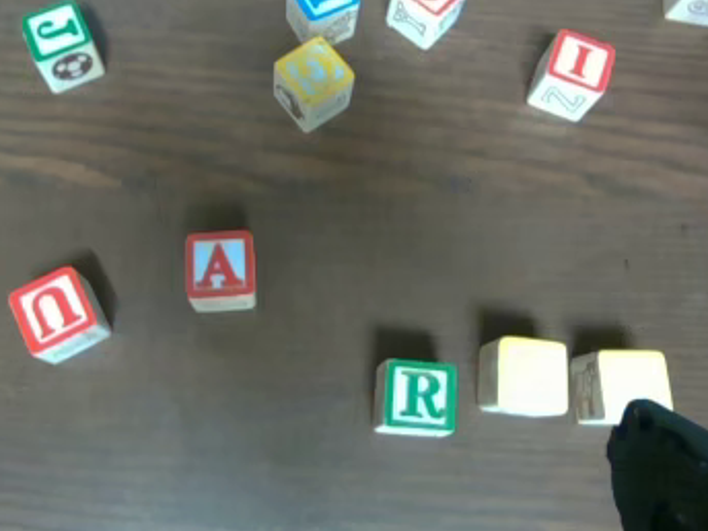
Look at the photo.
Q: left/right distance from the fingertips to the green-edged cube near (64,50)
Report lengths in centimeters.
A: left by 11 centimeters
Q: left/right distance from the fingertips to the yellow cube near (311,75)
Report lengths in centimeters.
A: right by 1 centimeter
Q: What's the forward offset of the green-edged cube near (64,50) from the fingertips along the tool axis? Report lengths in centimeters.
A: approximately 26 centimeters
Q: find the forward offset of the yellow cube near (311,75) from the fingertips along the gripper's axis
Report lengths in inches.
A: approximately 10 inches
